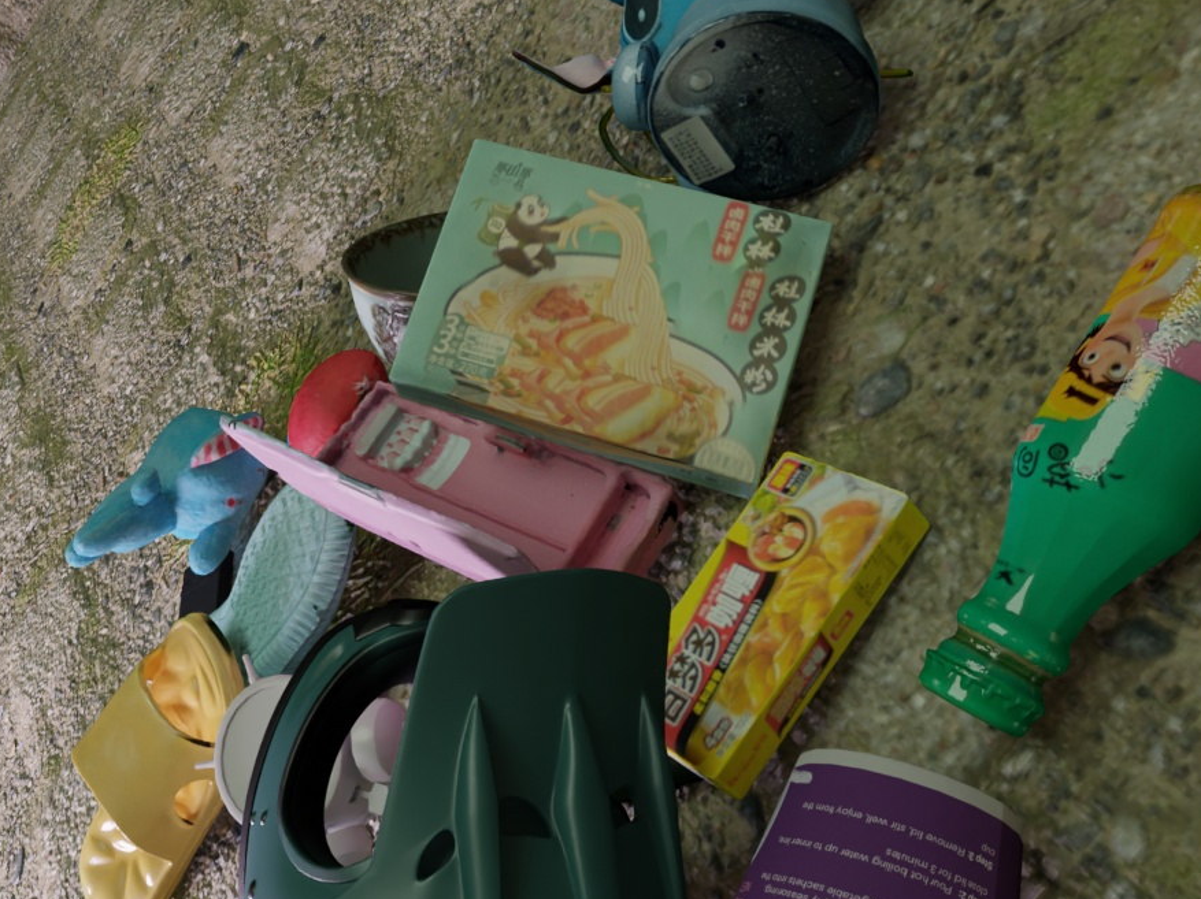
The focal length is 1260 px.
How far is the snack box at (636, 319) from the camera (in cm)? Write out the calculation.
Opposite edges: (432, 257), (795, 363)
Physical size ≈ 19.6 cm
Size in the image = √((795 − 432)² + (363 − 257)²) = 378 px
Depth = focal length × physical size ÷ size in the image = 1260 × 19.6 ÷ 378 = 65.3 cm
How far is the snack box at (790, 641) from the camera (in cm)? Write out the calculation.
Opposite edges: (869, 479), (675, 761)
Physical size ≈ 15.5 cm
Size in the image = √((869 − 675)² + (761 − 479)²) = 342 px
Depth = focal length × physical size ÷ size in the image = 1260 × 15.5 ÷ 342 = 57.1 cm
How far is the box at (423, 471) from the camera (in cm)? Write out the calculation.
Opposite edges: (221, 421), (650, 567)
Physical size ≈ 24.7 cm
Size in the image = √((650 − 221)² + (567 − 421)²) = 453 px
Depth = focal length × physical size ÷ size in the image = 1260 × 24.7 ÷ 453 = 68.7 cm
